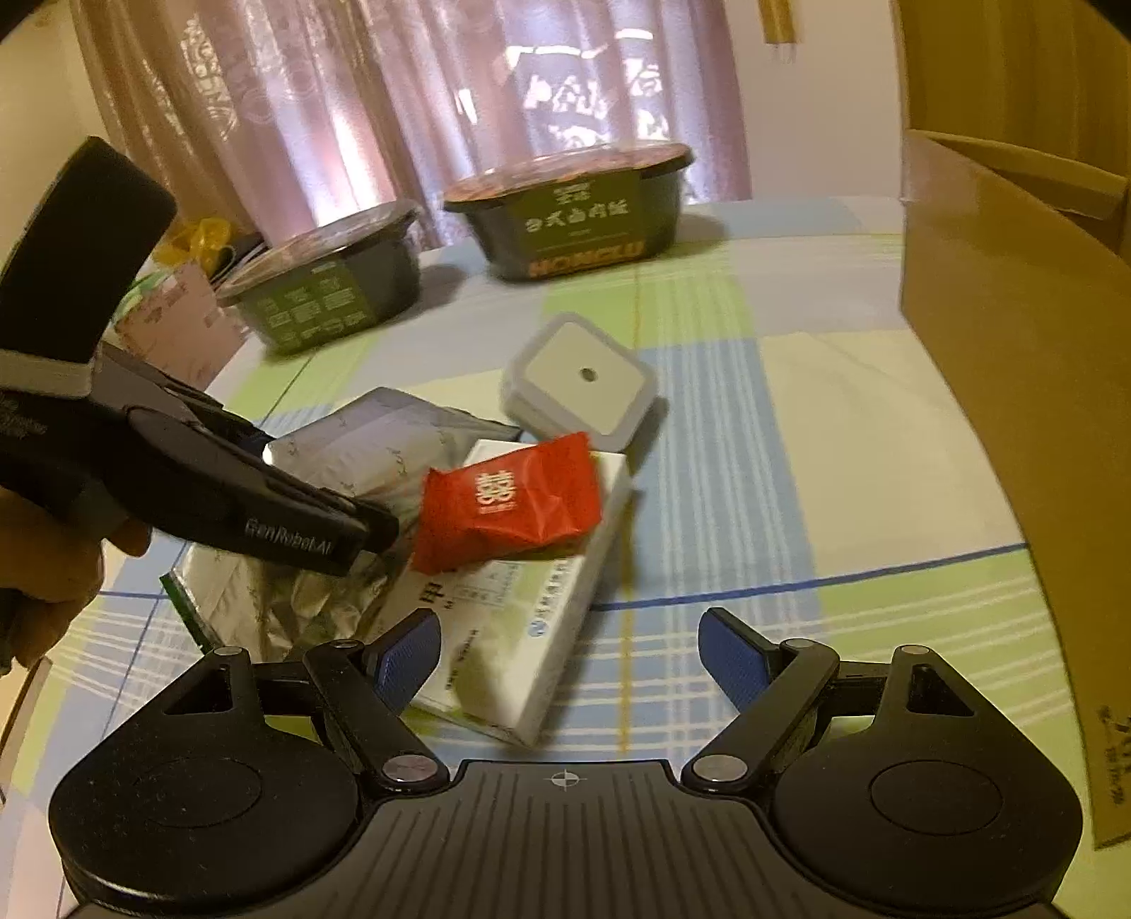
3D dist the white box seen at (524, 623) to the red packet seen at (510, 499) (cm)	4.5
width across the red packet seen at (510, 499) (cm)	3.8
the red packet seen at (510, 499) long side (cm)	6.9
distance from camera to the red packet seen at (510, 499) (cm)	18.9
